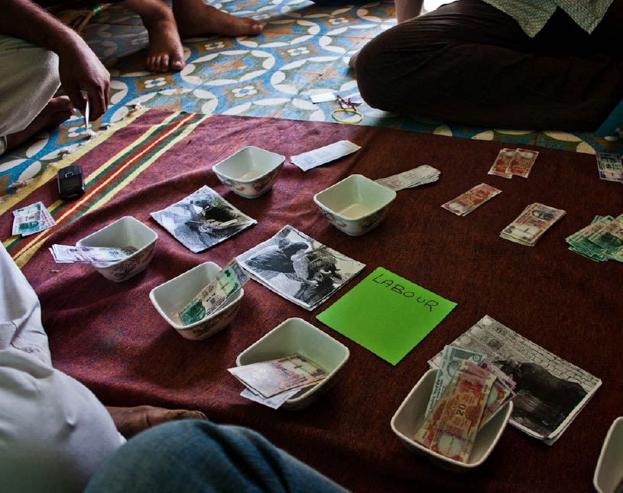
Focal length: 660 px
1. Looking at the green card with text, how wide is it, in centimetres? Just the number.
14.3
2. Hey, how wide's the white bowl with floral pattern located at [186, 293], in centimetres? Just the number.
13.9
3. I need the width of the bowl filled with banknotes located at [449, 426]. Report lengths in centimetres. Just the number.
13.2
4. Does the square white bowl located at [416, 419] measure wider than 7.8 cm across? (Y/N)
Y
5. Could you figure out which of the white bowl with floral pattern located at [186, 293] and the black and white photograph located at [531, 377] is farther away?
white bowl with floral pattern
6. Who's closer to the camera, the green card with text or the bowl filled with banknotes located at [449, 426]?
bowl filled with banknotes
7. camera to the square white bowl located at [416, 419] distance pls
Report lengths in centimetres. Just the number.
84.3
